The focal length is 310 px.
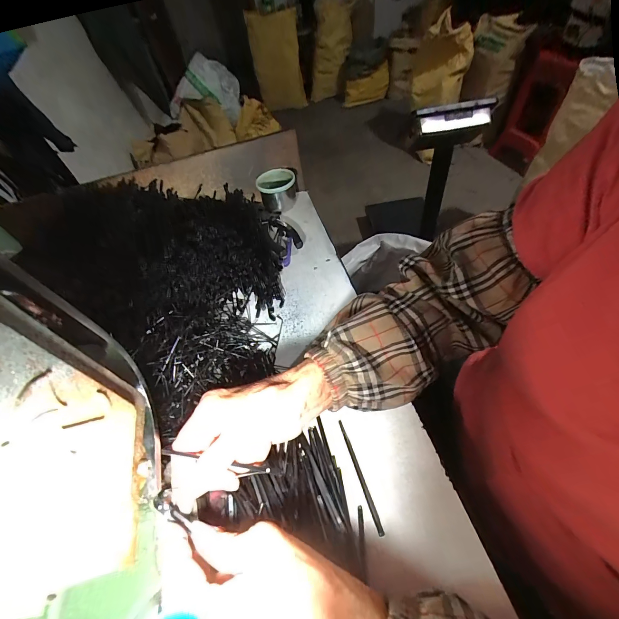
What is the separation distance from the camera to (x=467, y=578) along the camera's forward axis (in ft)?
0.760

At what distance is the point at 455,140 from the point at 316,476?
3.536 feet

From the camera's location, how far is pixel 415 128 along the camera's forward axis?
934 millimetres

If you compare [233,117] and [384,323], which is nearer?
[384,323]

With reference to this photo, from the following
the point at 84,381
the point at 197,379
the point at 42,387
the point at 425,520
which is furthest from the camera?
the point at 197,379

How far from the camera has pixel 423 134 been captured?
924 mm

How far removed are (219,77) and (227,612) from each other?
8.731ft

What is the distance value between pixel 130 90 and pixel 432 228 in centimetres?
177.7

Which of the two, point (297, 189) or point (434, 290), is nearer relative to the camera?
point (434, 290)

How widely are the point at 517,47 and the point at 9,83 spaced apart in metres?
2.418

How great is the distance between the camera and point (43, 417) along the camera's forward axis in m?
0.119

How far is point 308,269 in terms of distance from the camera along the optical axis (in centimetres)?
46.6

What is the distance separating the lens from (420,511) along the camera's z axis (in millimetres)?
261

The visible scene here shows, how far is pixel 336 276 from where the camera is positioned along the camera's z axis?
1.471 ft

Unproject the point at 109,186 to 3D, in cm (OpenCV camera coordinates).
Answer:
(-33.4, -20.5, 50.8)

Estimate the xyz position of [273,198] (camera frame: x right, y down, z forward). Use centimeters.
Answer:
(-6.5, -19.7, 54.2)

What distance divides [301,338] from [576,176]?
0.960 ft

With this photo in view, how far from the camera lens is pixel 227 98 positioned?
2.098 m

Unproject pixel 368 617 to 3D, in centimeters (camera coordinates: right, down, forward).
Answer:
(3.0, 15.8, 15.7)

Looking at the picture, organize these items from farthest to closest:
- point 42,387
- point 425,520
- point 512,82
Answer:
point 512,82 → point 425,520 → point 42,387

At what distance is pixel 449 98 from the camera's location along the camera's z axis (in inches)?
79.97

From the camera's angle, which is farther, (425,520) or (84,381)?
(425,520)

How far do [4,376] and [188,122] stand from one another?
6.224ft
